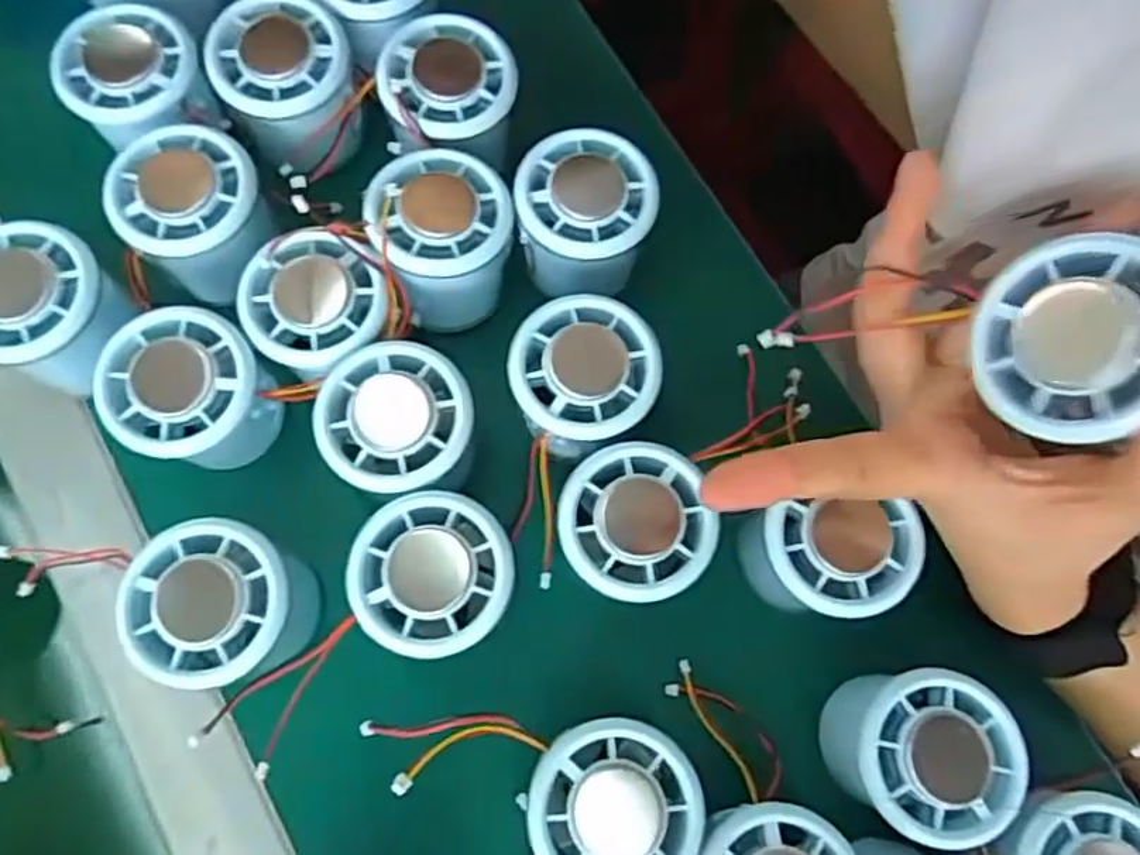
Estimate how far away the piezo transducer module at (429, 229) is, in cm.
33.6
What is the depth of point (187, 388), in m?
0.297
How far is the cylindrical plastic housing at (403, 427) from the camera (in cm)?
32.3
